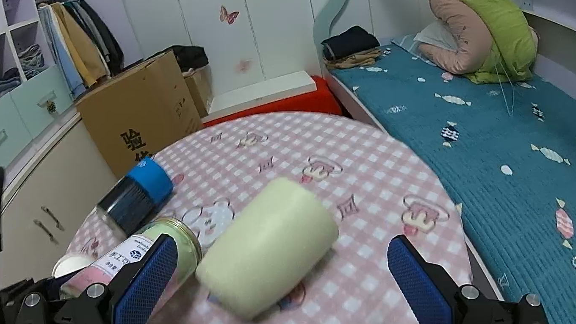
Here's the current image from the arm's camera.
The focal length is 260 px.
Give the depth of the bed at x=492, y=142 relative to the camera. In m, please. About 0.64 m.
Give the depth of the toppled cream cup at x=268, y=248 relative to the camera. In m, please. About 0.18 m.
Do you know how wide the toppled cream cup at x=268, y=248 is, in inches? About 3 in.
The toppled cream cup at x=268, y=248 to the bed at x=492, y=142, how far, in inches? About 33 in.
